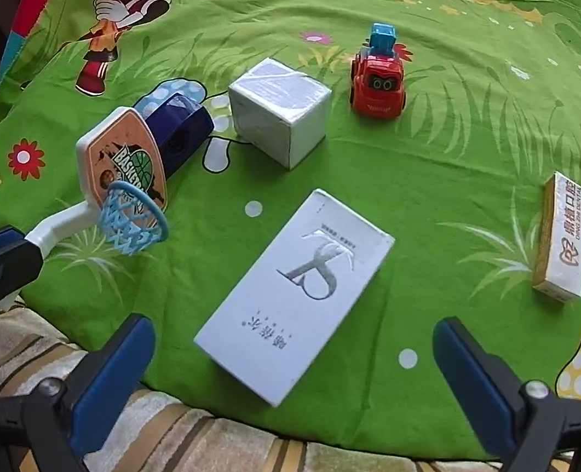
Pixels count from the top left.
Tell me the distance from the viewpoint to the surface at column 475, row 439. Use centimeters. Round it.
13 centimeters
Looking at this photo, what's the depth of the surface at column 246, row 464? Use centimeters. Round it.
11 centimeters
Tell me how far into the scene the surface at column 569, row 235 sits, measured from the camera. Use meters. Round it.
0.15 meters
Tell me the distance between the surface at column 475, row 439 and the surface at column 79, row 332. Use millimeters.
214 millimeters
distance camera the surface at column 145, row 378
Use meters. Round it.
0.15 meters
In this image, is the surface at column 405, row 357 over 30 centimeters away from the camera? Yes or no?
No
